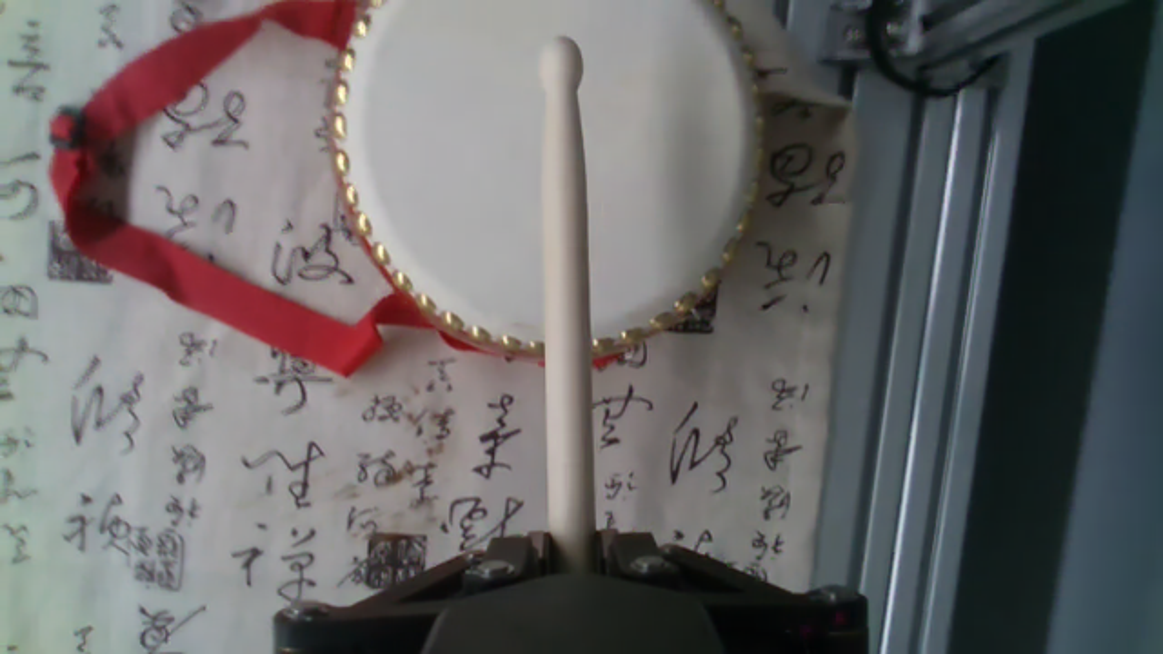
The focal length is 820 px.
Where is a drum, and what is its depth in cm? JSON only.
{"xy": [438, 118], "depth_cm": 30.0}
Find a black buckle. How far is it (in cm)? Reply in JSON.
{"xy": [66, 133], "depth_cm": 39.0}
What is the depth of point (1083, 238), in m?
0.57
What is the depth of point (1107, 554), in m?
0.59
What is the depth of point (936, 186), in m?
0.44
